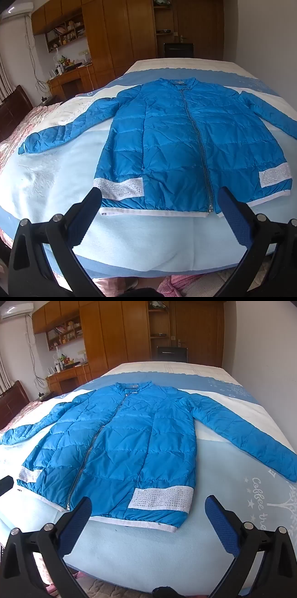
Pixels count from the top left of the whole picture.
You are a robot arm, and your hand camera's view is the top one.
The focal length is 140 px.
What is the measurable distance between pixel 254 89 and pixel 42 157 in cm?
101.3

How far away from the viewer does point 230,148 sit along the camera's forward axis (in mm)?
278

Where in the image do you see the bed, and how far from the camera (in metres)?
[45,173], 0.334 metres

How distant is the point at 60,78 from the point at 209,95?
2.833m

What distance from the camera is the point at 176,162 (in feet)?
0.860

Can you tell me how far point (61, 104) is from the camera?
1535 millimetres

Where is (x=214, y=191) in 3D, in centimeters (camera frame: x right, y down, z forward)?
(11.4, 7.6, 22.1)

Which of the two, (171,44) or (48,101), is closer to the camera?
(171,44)

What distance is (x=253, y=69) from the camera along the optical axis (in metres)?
1.289

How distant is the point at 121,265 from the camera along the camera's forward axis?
0.557 feet

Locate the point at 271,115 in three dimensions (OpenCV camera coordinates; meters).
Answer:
(0.427, -0.117, 0.344)

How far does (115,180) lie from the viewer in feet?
0.869

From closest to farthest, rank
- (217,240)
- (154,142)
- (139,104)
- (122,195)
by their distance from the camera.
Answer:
(217,240) < (122,195) < (154,142) < (139,104)

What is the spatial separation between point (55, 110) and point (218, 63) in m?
1.278

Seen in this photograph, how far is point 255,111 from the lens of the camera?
0.375 meters

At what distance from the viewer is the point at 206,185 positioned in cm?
22.8

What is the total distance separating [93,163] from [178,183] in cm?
21.5

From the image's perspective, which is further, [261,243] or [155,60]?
[155,60]
